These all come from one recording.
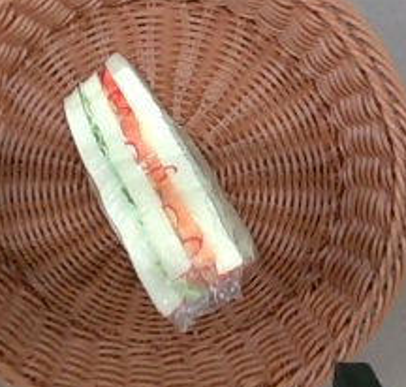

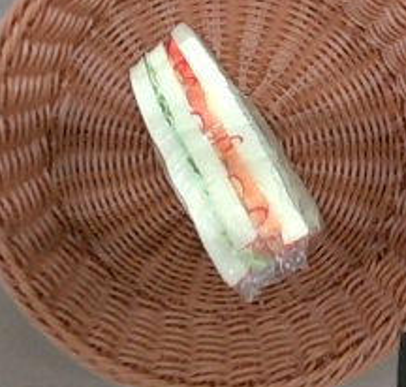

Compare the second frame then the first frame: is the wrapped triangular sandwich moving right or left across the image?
left
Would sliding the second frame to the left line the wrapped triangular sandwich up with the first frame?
yes
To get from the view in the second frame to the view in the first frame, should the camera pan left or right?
right
